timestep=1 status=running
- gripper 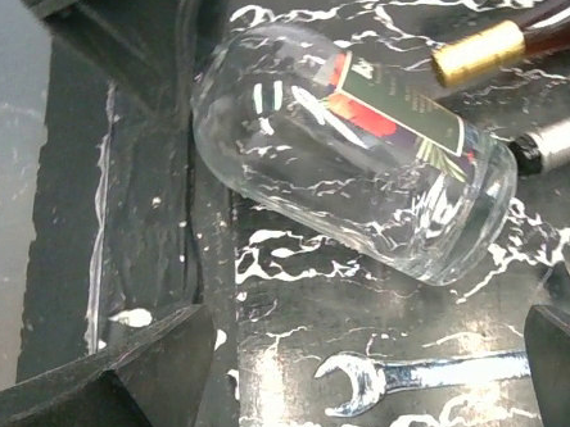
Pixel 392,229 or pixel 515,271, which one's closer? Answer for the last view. Pixel 392,229.
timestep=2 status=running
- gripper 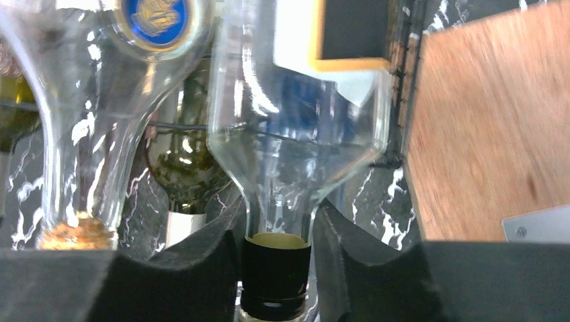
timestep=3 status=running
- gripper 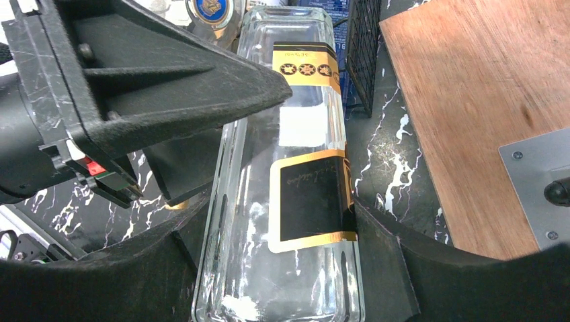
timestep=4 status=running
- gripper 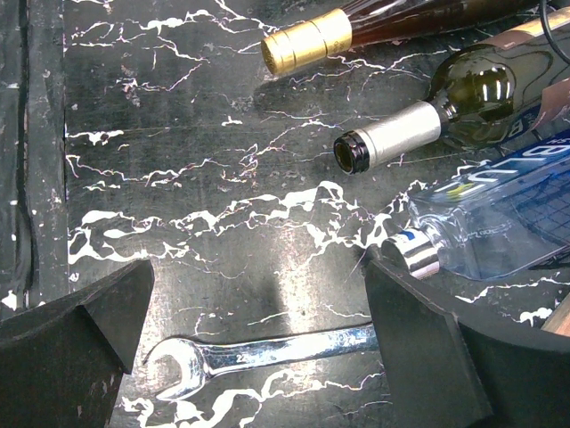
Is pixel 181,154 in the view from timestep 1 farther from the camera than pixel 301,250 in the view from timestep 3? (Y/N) Y.
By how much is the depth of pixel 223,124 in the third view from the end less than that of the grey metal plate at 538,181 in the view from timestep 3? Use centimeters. 15.5 centimeters.
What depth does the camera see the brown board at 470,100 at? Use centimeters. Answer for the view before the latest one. 29.0 centimeters.
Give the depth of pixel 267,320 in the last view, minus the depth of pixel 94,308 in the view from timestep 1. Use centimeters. -13.7 centimeters.
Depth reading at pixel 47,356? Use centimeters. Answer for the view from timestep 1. 42.0 centimeters.
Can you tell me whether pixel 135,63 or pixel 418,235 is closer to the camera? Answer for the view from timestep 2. Pixel 135,63.
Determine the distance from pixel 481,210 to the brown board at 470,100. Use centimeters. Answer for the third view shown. 10.9 centimeters.
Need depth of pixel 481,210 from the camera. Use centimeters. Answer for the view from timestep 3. 28.0 centimeters.
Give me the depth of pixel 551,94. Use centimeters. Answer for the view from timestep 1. 41.9 centimeters.
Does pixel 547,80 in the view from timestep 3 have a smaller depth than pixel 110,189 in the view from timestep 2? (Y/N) N.
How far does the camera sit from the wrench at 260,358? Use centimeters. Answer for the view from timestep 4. 28.3 centimeters.
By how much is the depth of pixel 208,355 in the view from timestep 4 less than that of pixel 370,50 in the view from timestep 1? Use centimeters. 18.6 centimeters.
